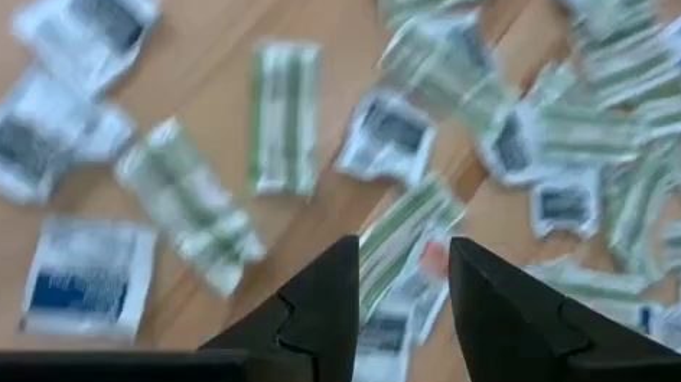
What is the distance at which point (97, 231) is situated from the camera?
22.0cm

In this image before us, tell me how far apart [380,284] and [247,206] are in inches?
3.26

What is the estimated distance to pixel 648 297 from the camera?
0.31m

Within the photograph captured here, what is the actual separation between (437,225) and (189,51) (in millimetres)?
164

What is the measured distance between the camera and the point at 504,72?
11.49 inches

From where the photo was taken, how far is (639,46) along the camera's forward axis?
1.073ft

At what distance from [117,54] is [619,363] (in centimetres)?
24.1

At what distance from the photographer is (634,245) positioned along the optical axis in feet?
1.01

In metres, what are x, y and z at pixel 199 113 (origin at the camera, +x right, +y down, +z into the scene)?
(-0.070, -0.039, 0.238)

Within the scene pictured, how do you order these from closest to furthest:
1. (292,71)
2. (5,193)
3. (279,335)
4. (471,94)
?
(279,335) → (5,193) → (292,71) → (471,94)

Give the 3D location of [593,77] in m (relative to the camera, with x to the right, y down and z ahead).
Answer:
(0.175, -0.079, 0.312)

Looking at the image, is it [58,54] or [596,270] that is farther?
[596,270]

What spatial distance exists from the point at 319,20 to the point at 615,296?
0.26 metres

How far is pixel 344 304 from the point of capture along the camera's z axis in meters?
0.08

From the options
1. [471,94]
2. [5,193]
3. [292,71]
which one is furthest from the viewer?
[471,94]

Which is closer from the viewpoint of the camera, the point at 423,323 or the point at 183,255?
the point at 183,255

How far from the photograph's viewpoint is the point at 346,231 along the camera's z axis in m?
0.25

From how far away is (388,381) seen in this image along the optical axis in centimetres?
25.3

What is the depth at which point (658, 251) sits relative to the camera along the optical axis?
0.32 meters

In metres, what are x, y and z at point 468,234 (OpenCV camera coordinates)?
(0.076, 0.026, 0.275)

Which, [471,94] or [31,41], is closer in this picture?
[31,41]

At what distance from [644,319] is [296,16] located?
29.8 centimetres

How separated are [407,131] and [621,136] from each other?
16.3cm
